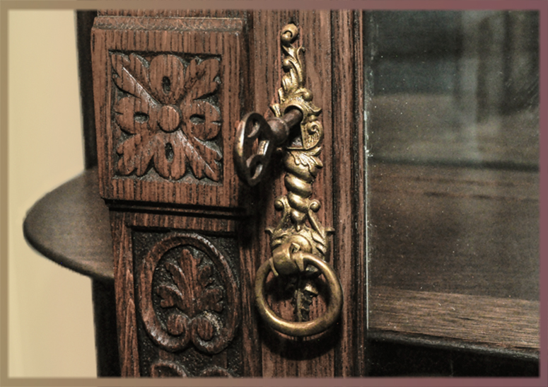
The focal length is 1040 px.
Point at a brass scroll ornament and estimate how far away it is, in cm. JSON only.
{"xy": [298, 202], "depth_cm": 43.3}
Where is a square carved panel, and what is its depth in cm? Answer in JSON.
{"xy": [167, 108], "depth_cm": 42.8}
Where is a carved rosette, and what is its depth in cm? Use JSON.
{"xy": [167, 116], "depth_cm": 42.9}
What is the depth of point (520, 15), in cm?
41.0
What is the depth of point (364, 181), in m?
0.431
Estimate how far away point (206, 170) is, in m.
0.428
